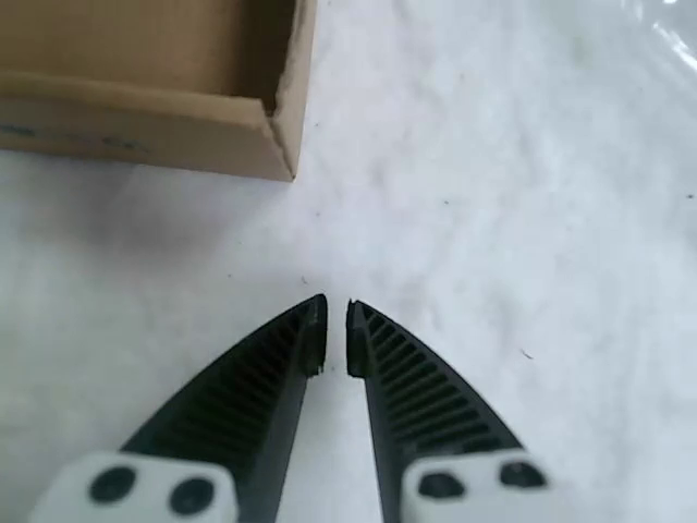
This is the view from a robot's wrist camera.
### Estimate the real-world distance between the spot at pixel (642, 46) and the spot at pixel (686, 494).
0.152 meters

### I'd like to know the distance between the spot at pixel (455, 289) and the spot at pixel (626, 36).
0.107 meters

### What distance is the spot at pixel (626, 36) from the camera at?
0.172 meters

### I want the one farther from the camera, the spot at pixel (642, 46) or the spot at pixel (273, 455).
the spot at pixel (642, 46)

